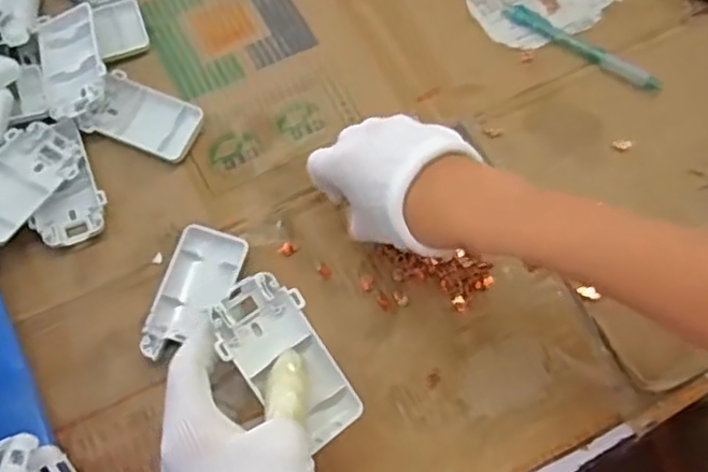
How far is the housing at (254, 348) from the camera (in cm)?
38.4
